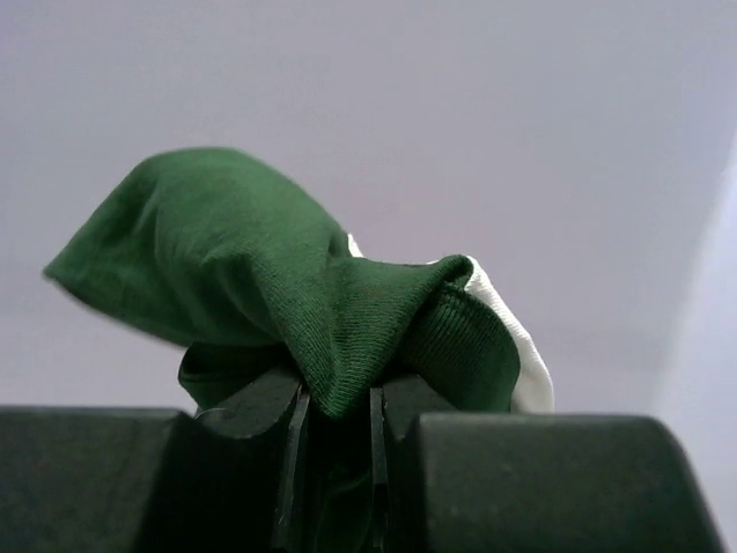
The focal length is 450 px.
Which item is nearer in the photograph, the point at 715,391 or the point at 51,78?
the point at 51,78

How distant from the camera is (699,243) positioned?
20.54 inches

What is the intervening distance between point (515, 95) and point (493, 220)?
0.438 ft

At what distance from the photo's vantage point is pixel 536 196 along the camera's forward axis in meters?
0.499

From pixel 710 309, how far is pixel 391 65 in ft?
1.532

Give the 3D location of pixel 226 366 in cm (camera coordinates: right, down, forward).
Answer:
(-4.5, 2.8, 14.3)

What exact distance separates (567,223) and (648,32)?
21.9 centimetres

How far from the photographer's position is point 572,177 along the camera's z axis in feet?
1.638

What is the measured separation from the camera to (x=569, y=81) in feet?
1.591

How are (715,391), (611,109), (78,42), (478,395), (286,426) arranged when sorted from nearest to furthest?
(286,426) → (478,395) → (78,42) → (611,109) → (715,391)

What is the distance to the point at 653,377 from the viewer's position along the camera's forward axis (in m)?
0.542

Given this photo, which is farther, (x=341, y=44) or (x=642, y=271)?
(x=642, y=271)

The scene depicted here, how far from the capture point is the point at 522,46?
18.75 inches

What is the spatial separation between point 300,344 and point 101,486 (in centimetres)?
6.5

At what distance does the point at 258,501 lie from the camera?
0.191ft

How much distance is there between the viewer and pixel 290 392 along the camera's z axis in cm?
8.7

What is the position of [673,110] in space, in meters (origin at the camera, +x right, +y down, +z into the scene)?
(0.338, -0.184, 0.499)

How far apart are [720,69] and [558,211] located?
234 millimetres

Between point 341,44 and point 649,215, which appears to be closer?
point 341,44

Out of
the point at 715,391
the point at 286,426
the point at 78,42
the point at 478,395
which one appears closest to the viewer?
the point at 286,426

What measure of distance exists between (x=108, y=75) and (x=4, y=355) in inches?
12.43

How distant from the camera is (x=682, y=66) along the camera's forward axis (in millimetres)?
493

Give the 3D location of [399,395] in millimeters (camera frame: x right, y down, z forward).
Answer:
(6, 23, 86)
